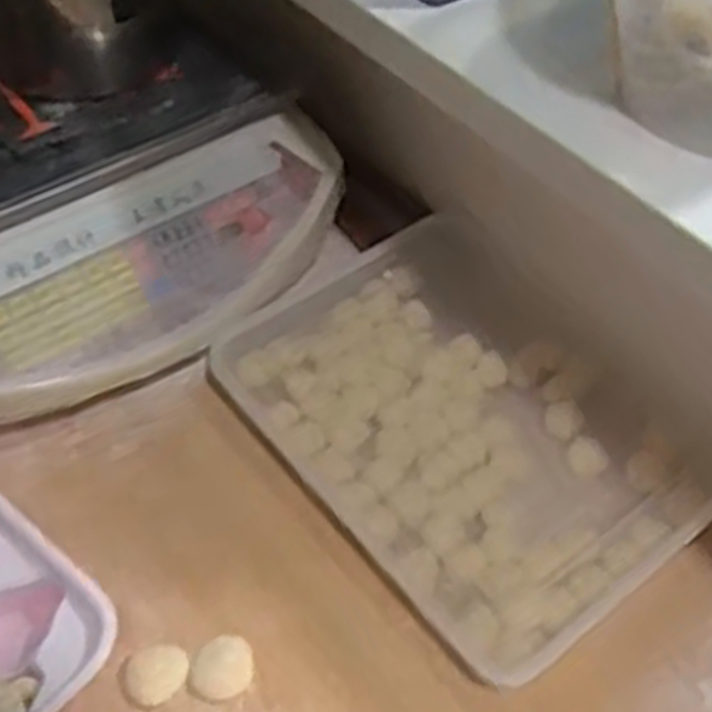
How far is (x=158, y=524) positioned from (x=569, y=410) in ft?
0.84

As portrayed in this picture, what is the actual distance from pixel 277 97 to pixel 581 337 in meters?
0.27

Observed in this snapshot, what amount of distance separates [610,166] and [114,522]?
1.214 ft

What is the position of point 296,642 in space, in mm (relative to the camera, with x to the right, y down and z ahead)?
(-31, 155, 613)

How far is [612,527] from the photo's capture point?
0.61m

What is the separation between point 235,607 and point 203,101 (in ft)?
1.11

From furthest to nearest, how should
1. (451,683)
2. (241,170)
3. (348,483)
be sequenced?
(241,170) → (348,483) → (451,683)

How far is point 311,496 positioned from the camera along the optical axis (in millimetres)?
650

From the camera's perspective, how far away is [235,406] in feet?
2.26

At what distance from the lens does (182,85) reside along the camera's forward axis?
0.75 m

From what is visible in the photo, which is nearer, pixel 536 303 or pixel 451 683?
pixel 451 683

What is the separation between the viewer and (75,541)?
653 millimetres

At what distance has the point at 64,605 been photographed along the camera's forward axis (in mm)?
594

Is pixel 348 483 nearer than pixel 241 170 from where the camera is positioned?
Yes

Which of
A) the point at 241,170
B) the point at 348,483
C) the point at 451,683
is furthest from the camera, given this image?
the point at 241,170

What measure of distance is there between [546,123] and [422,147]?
0.29 metres

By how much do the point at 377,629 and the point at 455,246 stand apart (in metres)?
0.28

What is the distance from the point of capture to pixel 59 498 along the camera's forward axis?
67.5 cm

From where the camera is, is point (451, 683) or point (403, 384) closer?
point (451, 683)

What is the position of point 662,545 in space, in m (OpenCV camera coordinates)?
(0.169, 0.104, 0.586)

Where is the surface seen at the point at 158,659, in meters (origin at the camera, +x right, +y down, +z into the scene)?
(-0.102, 0.158, 0.600)

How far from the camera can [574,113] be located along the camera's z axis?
48.2 cm

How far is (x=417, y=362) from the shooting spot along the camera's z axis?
69.3 centimetres
